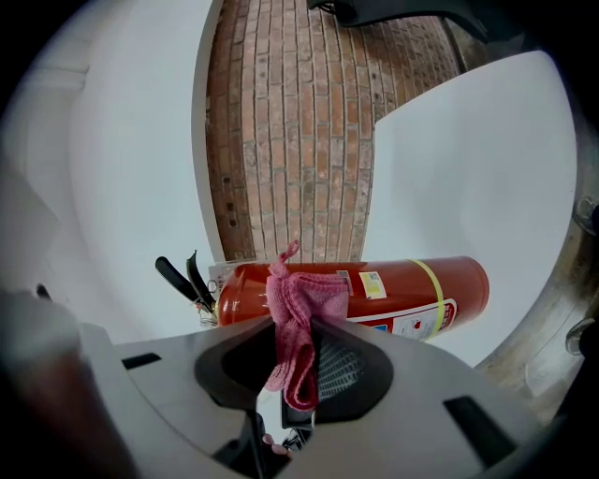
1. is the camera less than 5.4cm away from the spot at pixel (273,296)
No.
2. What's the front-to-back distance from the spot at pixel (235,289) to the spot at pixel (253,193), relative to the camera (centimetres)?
43.3
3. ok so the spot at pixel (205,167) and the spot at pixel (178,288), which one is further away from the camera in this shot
spot at pixel (205,167)
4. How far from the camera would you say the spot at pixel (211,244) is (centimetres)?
54.2
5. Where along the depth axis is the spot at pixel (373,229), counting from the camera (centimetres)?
55.5
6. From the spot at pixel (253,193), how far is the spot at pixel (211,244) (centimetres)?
28.2
